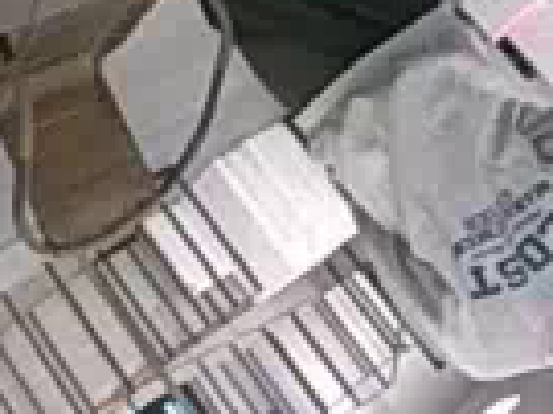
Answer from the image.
How far back from the lens is the point at (178,272), in m?
Approx. 5.08 m
From this vantage point, how far off is the point at (210,260), in m?
Approx. 5.16 m
what depth is the point at (215,256) at
(Unit: m)
Approx. 5.19 m
I'm checking: the point at (2,256) further than 10 m from the camera? True or false?
False
Give me the depth of the point at (329,334). (Unit: m)
Approx. 6.41 m
